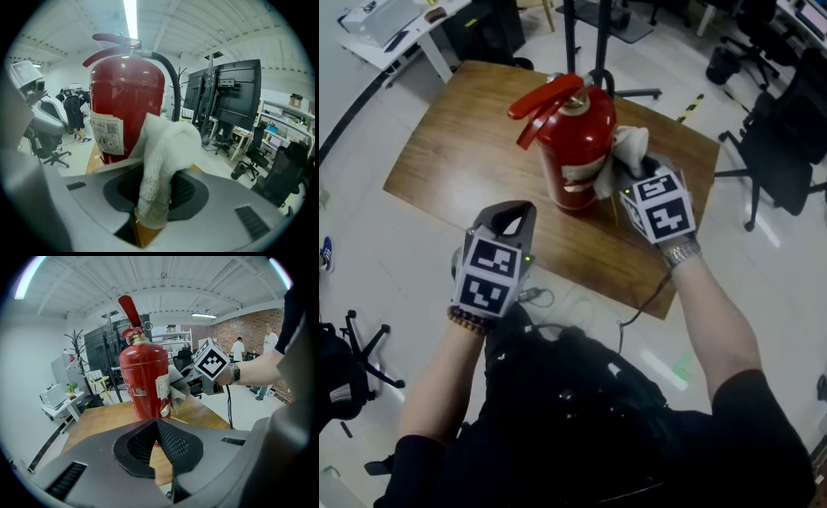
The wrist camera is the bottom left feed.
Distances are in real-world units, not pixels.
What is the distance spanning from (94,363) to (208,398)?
243.4 cm

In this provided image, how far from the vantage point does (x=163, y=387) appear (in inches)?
6.85

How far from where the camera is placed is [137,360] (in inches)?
5.53

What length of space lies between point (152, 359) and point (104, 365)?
121.3cm

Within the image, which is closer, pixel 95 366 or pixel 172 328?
pixel 95 366

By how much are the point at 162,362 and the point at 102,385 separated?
200.2cm

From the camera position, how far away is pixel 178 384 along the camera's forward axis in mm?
233

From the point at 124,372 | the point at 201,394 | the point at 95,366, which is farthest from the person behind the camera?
the point at 201,394

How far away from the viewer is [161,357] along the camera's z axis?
157 mm

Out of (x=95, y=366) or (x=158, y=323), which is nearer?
(x=95, y=366)

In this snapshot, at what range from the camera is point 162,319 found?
2.84 meters

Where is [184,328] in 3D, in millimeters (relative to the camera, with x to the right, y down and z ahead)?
(1535, -2694, 3294)

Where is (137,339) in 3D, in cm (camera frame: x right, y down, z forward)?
(-4.2, -9.7, 16.6)

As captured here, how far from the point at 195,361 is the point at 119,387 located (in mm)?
1270

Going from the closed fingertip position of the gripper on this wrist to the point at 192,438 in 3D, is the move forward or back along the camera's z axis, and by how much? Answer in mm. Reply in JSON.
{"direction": "back", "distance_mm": 60}

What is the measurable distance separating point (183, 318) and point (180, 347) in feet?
4.78

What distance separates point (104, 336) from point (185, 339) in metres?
3.42

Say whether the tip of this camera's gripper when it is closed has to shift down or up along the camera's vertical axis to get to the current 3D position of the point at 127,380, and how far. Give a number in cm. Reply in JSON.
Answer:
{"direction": "up", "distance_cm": 5.1}

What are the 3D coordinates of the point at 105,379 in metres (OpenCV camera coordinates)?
(-1.231, 0.010, 1.634)

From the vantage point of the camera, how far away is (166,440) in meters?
0.08

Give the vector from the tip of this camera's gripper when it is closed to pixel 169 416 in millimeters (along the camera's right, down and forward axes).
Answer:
(38, 67, 115)

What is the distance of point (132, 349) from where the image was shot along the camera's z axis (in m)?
0.14

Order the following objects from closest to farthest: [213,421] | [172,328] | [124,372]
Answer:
[124,372] → [213,421] → [172,328]

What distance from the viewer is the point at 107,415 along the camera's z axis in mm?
482

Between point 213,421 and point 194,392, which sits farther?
point 194,392

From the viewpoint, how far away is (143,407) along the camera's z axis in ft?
0.59

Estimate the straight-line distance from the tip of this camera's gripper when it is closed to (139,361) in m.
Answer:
0.10
